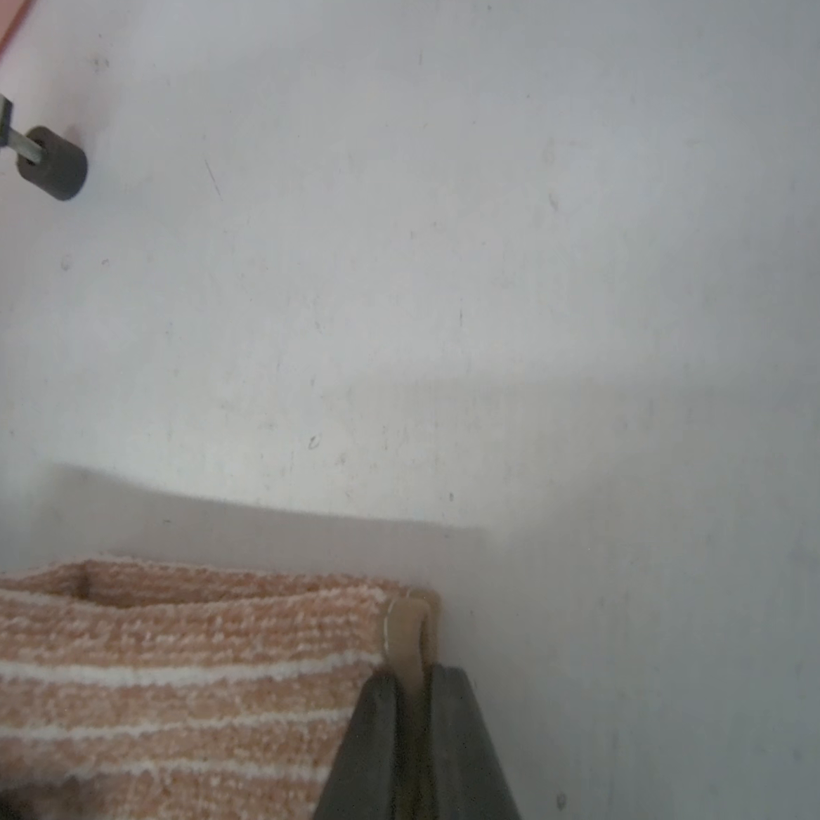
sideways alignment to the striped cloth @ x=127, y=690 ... 1.9 inches to the left
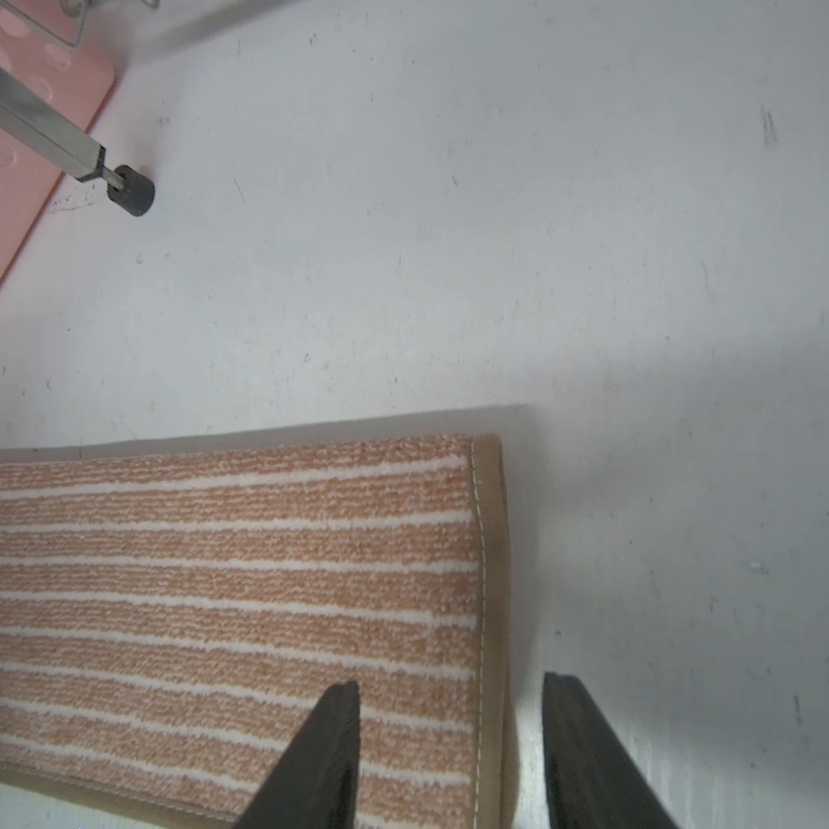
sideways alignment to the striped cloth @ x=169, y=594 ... 3.3 inches to the left
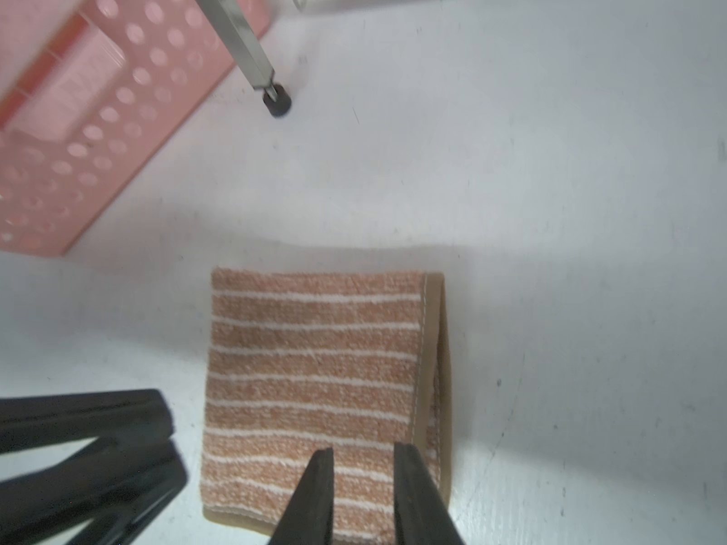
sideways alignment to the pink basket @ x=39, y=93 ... 6.0 inches to the left
